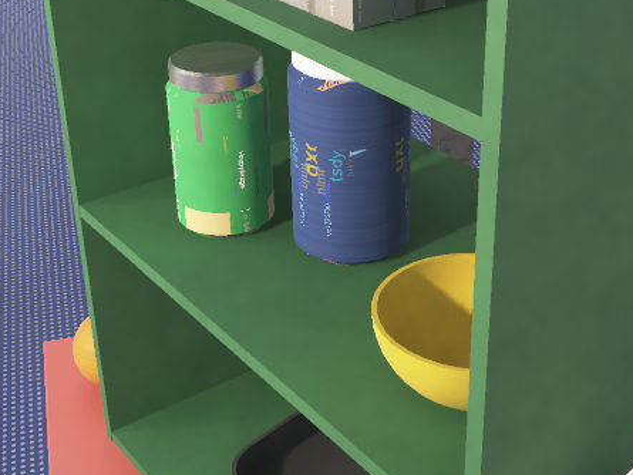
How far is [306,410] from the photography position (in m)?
0.63

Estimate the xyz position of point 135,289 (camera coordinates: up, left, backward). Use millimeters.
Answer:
(-43, 149, -908)

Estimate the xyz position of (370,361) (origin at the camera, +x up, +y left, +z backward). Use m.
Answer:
(-0.075, -0.033, -0.658)

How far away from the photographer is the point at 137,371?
944mm

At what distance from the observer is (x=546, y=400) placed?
1.669 ft

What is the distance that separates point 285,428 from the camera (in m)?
0.91

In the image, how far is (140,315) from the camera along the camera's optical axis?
3.022 feet

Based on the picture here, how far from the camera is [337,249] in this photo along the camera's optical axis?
0.74 meters

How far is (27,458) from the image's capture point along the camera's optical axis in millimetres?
2284

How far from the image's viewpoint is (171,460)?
0.92 metres

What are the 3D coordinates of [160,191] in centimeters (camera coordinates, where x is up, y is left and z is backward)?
(3.6, 12.3, -86.0)

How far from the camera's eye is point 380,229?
0.74 metres
